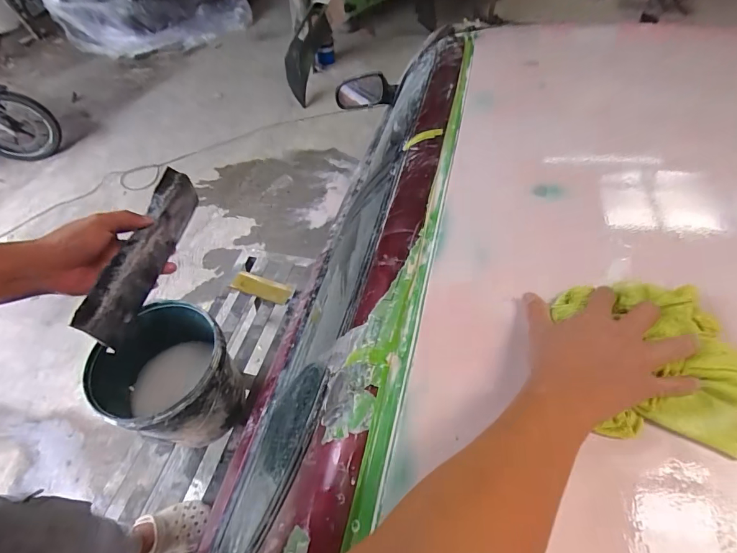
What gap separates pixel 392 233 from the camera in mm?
563

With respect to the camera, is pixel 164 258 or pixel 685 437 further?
pixel 164 258

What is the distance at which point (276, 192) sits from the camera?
248.3 centimetres

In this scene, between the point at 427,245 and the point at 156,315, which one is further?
the point at 156,315

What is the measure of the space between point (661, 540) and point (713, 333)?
196mm

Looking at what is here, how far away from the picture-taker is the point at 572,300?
421 mm

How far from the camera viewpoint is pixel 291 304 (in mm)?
1405

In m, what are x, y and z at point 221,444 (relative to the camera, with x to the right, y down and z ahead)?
(-0.592, 0.677, 1.620)

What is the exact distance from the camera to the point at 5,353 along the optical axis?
6.736ft

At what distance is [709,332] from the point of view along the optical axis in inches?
15.21

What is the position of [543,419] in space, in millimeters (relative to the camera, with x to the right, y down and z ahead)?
(128, 105, 295)

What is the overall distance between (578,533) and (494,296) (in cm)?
23.6

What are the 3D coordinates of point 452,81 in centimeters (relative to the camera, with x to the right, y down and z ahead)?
(16.9, -39.4, 81.3)

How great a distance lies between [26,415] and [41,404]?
64 mm

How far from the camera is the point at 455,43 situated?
0.944m

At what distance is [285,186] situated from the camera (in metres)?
2.473

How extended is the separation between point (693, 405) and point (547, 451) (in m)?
0.182

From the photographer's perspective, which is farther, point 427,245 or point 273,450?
point 273,450

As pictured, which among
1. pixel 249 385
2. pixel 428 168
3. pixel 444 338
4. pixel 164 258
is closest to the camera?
pixel 444 338

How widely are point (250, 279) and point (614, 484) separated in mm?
1272

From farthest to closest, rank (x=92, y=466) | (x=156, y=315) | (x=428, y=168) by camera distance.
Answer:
(x=92, y=466) > (x=156, y=315) > (x=428, y=168)

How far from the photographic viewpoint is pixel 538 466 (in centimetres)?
26.7

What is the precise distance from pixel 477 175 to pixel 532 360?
12.13 inches
